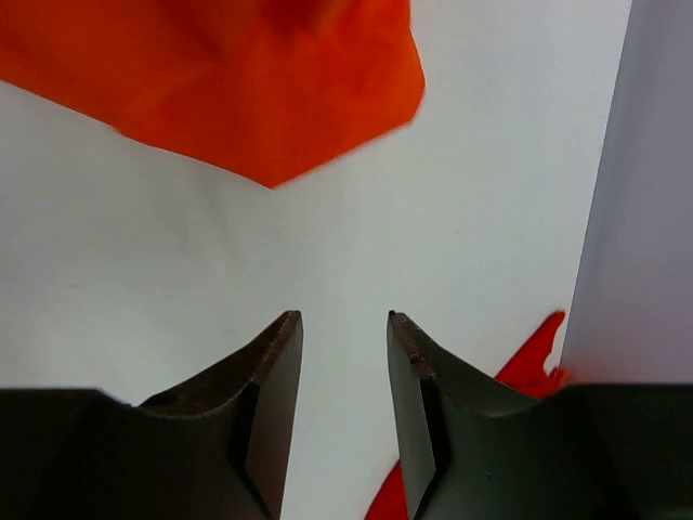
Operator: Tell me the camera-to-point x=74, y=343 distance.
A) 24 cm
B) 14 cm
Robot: A)
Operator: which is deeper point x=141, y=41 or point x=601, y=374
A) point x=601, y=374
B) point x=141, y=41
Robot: A)
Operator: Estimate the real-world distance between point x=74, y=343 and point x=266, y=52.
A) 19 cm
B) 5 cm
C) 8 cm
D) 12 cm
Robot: A)
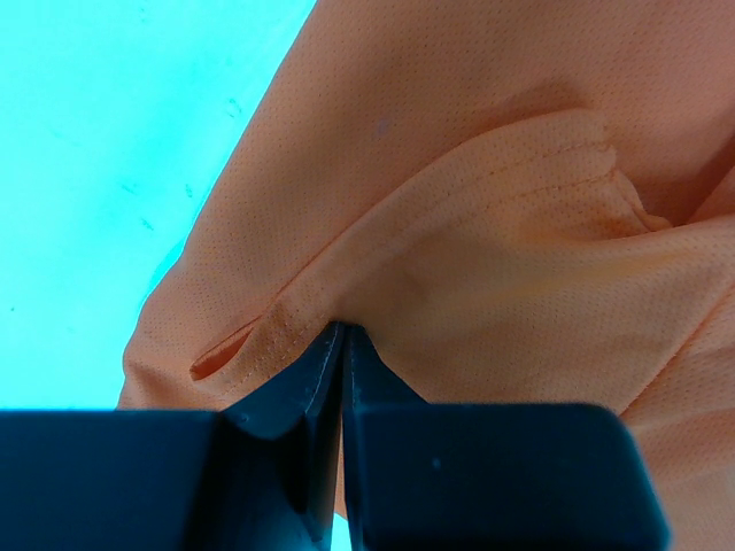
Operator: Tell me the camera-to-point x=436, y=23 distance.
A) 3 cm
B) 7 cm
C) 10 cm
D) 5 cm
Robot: C)
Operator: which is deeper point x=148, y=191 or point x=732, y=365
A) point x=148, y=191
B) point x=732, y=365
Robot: A)
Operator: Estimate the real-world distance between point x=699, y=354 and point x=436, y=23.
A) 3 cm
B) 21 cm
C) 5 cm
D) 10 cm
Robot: D)
